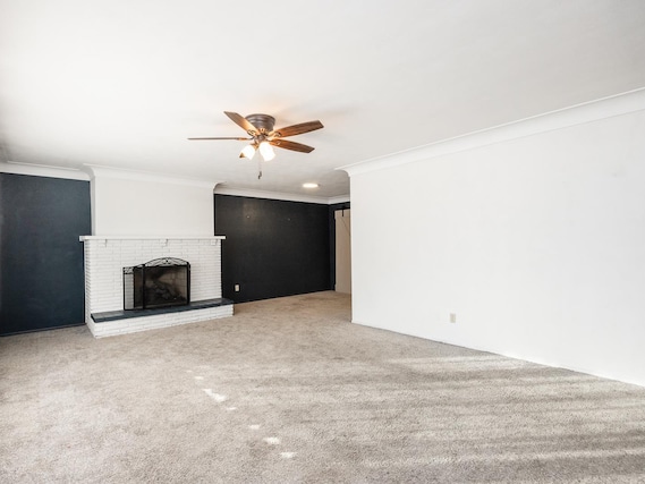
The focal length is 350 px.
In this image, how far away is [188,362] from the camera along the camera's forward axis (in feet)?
11.4

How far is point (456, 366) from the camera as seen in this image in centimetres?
337

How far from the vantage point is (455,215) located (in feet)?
13.3

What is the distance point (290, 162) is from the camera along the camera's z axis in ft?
15.4

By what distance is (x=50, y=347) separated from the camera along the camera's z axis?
3.97 meters

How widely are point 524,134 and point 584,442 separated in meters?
2.65

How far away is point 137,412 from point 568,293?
373cm

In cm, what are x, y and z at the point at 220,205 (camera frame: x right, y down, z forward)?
(-200, -71, 666)

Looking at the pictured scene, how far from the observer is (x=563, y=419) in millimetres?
2389

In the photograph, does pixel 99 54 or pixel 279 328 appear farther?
pixel 279 328

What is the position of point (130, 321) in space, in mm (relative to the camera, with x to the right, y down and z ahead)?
(-2618, 1082, 4607)

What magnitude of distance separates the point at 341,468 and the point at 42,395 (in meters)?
2.51

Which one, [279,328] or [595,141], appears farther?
[279,328]

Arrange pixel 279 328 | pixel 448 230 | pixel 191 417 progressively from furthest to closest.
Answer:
pixel 279 328 > pixel 448 230 > pixel 191 417

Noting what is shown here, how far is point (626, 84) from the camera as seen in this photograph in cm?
265

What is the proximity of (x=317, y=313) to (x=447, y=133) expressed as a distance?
3461mm

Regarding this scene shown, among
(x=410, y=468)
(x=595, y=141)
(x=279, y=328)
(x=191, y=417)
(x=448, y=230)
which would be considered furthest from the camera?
(x=279, y=328)

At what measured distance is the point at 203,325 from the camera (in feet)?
16.4

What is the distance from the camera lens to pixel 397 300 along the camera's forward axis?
4.64m

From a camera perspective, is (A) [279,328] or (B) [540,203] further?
(A) [279,328]

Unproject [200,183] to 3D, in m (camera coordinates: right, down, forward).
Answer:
(-2.09, -1.00, 5.81)

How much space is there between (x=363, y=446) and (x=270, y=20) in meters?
2.42

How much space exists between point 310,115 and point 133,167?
314 centimetres
